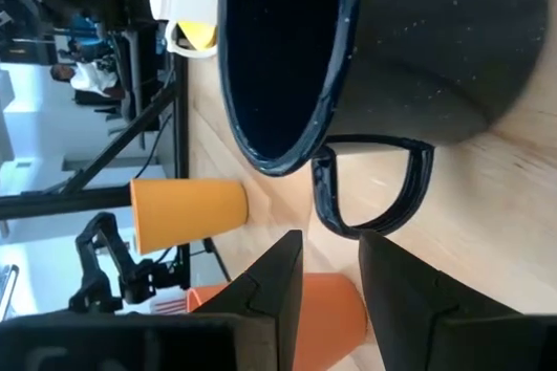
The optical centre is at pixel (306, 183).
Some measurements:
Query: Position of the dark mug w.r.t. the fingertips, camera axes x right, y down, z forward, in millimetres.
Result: (5, -48, -20)
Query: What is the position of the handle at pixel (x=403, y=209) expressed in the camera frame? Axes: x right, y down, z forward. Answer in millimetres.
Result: (43, 10, 144)
